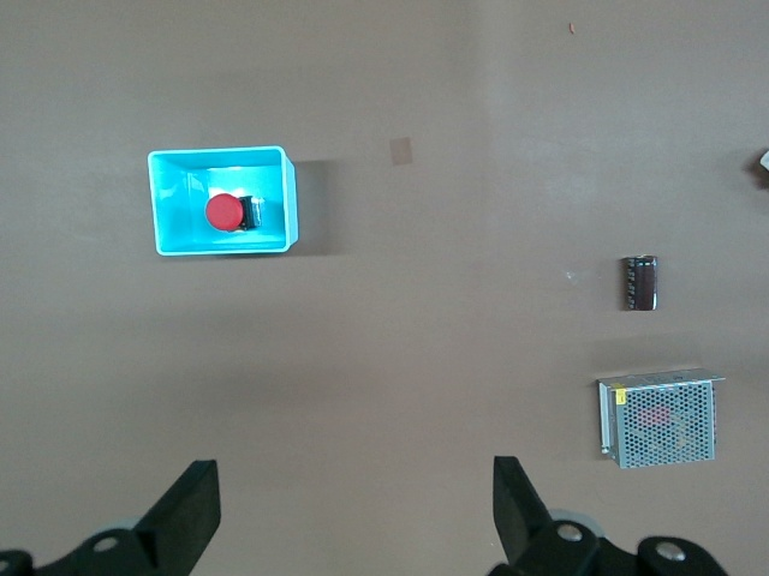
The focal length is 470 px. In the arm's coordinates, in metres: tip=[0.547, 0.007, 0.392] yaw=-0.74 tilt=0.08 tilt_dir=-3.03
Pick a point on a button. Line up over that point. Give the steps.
Button: pixel (224, 213)
Going straight down, the gripper lands at: (397, 296)
Offset right in the picture ~ -0.174 m
Offset up in the picture ~ 0.101 m
Picture right, in the arm's axes = (cos(yaw), sin(yaw)) = (cos(-0.74), sin(-0.74)) = (0.738, -0.674)
Picture up, in the arm's axes = (-sin(yaw), cos(yaw)) = (0.674, 0.738)
Move = offset right * picture right + offset up * picture up = -0.174 * (0.738, -0.674) + 0.101 * (0.674, 0.738) = (-0.060, 0.192) m
New position = tip + move = (0.547, 0.007) + (-0.060, 0.192) = (0.487, 0.199) m
Distance to move = sqrt((-0.060)**2 + 0.192**2) = 0.201 m
Lined up already (within 0.02 m)? 0.201 >= 0.02, so no
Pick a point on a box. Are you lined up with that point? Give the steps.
Box: pixel (170, 235)
Going straight down, the gripper lands at: (397, 296)
Offset right in the picture ~ -0.248 m
Offset up in the picture ~ 0.078 m
Picture right, in the arm's axes = (cos(yaw), sin(yaw)) = (cos(-0.74), sin(-0.74)) = (0.738, -0.674)
Picture up, in the arm's axes = (-sin(yaw), cos(yaw)) = (0.674, 0.738)
Move = offset right * picture right + offset up * picture up = -0.248 * (0.738, -0.674) + 0.078 * (0.674, 0.738) = (-0.130, 0.225) m
New position = tip + move = (0.547, 0.007) + (-0.130, 0.225) = (0.417, 0.232) m
Distance to move = sqrt((-0.130)**2 + 0.225**2) = 0.260 m
Lined up (within 0.02 m)? 0.260 >= 0.02, so no
